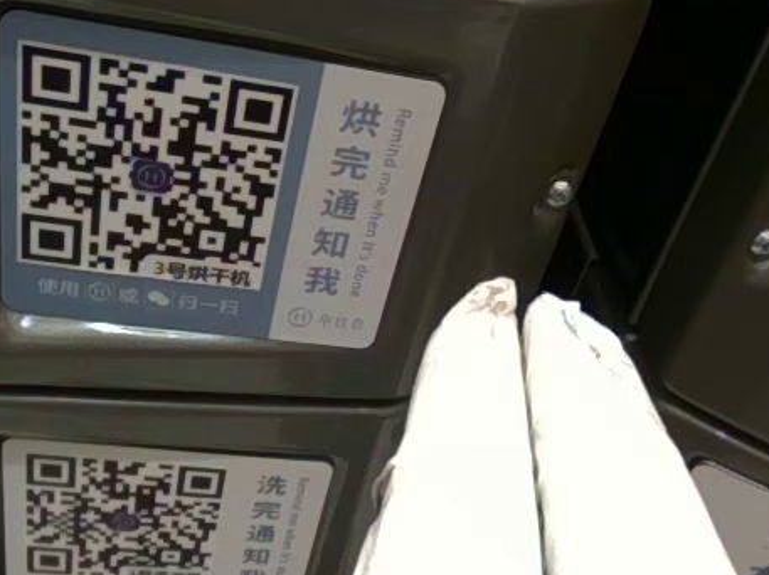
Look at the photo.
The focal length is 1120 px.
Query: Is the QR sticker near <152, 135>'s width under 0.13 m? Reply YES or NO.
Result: YES
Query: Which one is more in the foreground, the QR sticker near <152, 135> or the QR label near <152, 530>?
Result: I'd say the QR sticker.
